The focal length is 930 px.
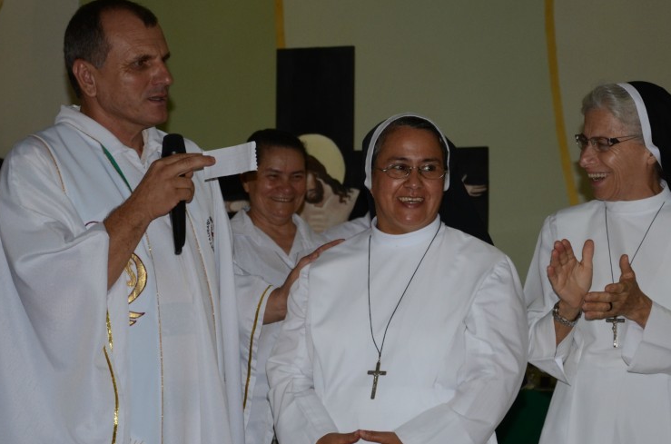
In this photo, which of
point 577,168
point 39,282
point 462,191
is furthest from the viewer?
point 577,168

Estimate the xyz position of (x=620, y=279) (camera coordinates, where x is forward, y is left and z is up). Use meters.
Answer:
(3.14, -0.97, -0.19)

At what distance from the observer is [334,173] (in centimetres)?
712

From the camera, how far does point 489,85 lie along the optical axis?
6904mm

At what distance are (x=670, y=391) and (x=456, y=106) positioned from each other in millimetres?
3931

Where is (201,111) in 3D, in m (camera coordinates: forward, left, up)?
(7.37, 1.05, 0.87)

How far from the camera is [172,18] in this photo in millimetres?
7447

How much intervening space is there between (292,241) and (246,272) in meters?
0.50

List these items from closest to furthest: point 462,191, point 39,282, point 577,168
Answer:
point 39,282, point 462,191, point 577,168

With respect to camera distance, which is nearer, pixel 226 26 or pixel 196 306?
pixel 196 306

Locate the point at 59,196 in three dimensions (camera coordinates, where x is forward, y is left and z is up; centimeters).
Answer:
(311, 91, 8)

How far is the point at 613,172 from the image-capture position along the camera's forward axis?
139 inches

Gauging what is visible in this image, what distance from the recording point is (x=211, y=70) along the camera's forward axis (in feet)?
24.2

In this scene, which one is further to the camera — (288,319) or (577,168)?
(577,168)

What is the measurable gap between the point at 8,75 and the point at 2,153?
643mm

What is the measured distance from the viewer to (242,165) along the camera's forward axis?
336 cm

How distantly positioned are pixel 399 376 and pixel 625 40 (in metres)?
4.38

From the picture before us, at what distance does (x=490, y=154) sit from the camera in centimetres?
688

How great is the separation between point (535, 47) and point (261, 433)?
3884 mm

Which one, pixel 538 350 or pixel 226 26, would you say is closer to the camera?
pixel 538 350

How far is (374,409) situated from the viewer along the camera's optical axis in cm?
306

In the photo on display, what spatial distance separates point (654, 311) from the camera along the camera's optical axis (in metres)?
3.20

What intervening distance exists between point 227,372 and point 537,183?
12.9 ft
